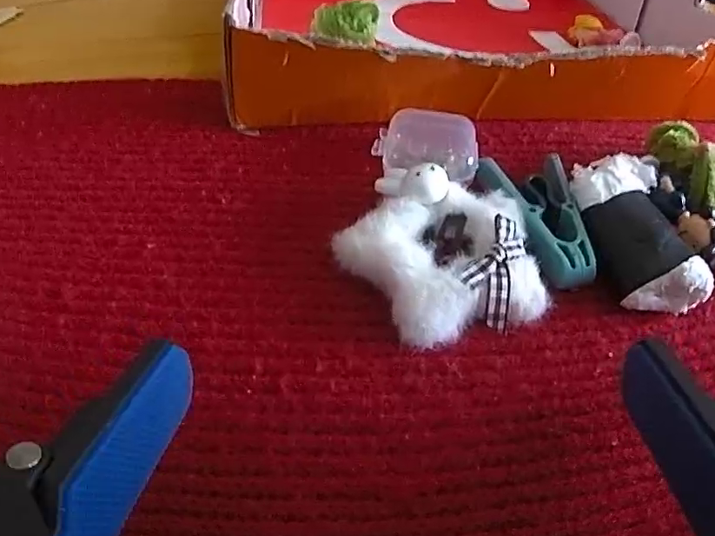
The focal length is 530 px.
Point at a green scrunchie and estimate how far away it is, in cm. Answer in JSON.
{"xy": [347, 18], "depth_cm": 25.2}
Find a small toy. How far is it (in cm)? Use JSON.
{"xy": [592, 31], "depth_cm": 30.6}
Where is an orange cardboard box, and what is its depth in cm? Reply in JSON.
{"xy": [492, 89], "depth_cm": 21.3}
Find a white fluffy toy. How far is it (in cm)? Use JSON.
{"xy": [447, 260], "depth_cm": 15.2}
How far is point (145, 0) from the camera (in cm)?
34.5
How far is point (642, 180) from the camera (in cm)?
18.4
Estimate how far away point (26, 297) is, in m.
0.13
